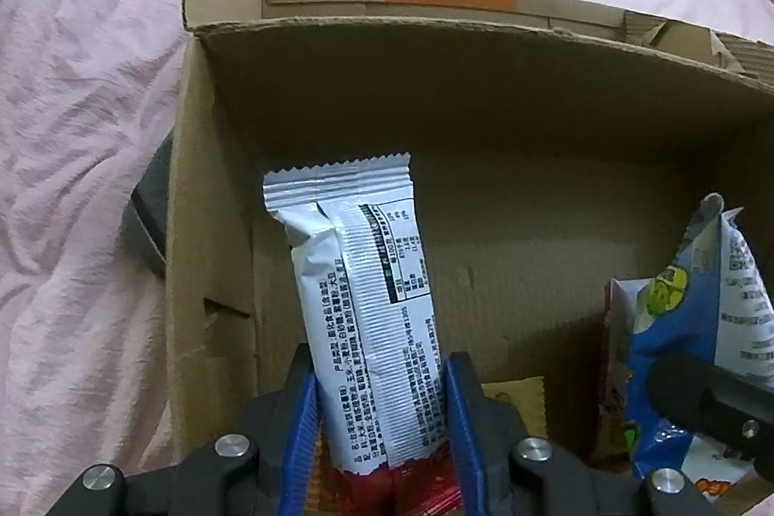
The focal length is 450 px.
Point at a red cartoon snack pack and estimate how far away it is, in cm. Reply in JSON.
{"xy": [348, 217], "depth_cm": 11.1}
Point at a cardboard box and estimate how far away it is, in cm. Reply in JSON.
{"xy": [567, 134], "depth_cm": 20.9}
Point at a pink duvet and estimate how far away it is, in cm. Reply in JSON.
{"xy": [50, 359], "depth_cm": 19.9}
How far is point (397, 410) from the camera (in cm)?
10.5
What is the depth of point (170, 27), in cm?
33.2
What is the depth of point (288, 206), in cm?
10.8
